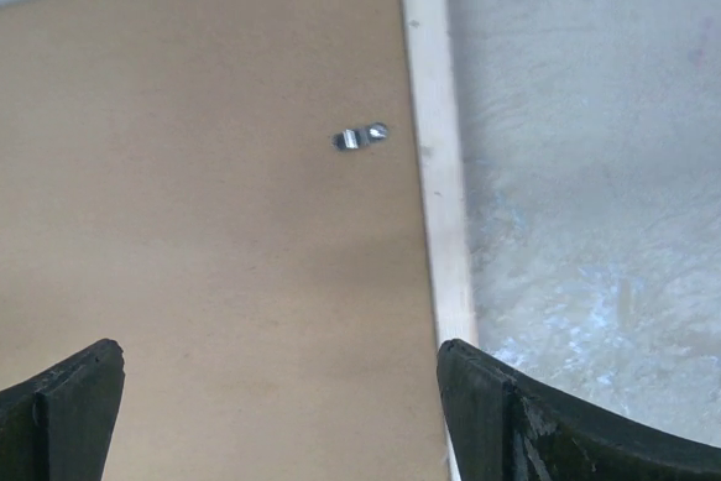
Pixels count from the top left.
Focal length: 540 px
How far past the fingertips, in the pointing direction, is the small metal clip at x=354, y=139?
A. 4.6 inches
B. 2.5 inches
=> A
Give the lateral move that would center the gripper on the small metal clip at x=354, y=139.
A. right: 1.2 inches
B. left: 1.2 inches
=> A
